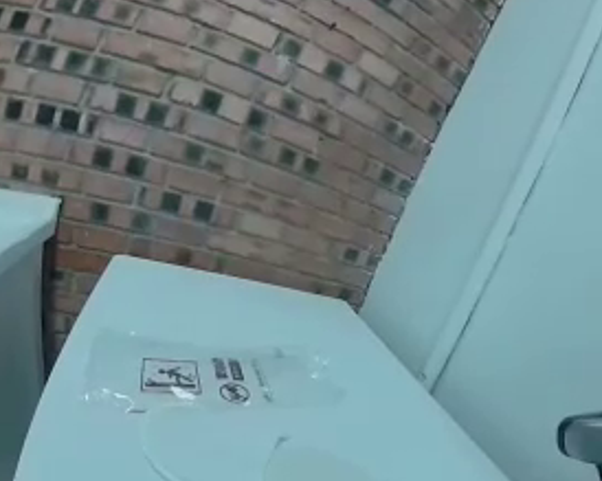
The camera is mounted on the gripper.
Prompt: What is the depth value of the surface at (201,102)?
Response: 0.794 m.

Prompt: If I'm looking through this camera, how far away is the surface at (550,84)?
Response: 0.596 m.

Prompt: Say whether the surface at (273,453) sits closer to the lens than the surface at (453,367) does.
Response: Yes.

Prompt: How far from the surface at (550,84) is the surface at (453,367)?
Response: 0.663 m.

